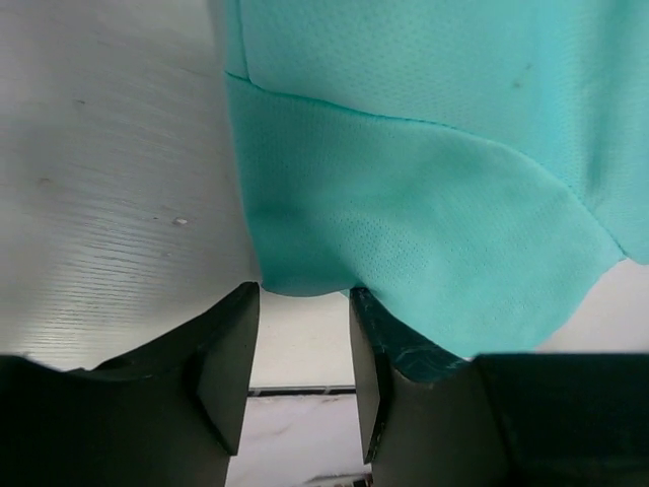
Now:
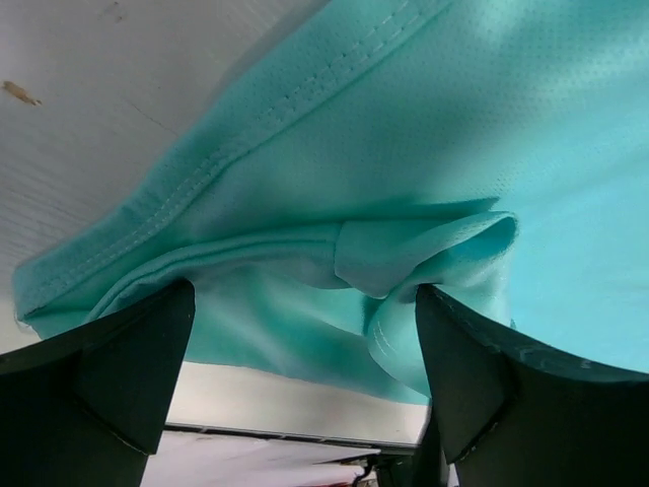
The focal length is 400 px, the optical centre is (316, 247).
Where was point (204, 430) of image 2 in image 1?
[328, 391]
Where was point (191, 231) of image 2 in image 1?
moved
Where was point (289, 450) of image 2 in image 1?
hidden
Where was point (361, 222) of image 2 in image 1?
moved
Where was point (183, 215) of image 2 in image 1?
moved
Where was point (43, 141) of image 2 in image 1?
out of view
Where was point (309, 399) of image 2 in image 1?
hidden
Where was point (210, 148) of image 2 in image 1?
moved
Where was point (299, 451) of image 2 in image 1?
hidden
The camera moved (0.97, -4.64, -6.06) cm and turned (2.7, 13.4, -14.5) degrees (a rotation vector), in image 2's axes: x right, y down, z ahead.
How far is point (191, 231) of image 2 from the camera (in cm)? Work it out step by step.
In image 1: it moved, so can't triangulate
Depth by eye: about 12.0 cm
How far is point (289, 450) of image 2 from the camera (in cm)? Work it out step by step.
In image 1: hidden, so can't triangulate
Depth by eye: about 43.7 cm
